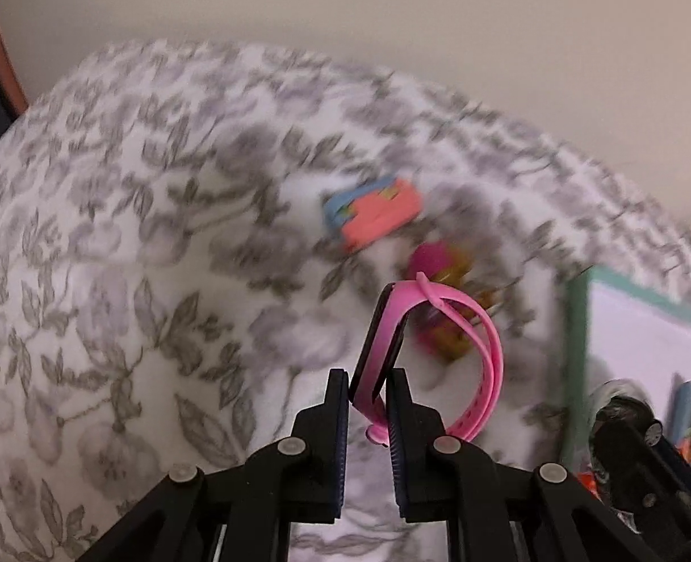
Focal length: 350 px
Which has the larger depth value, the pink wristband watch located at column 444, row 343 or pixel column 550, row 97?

Pixel column 550, row 97

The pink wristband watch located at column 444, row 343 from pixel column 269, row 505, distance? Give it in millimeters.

171 mm

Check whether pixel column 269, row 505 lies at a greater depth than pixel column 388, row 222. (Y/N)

N

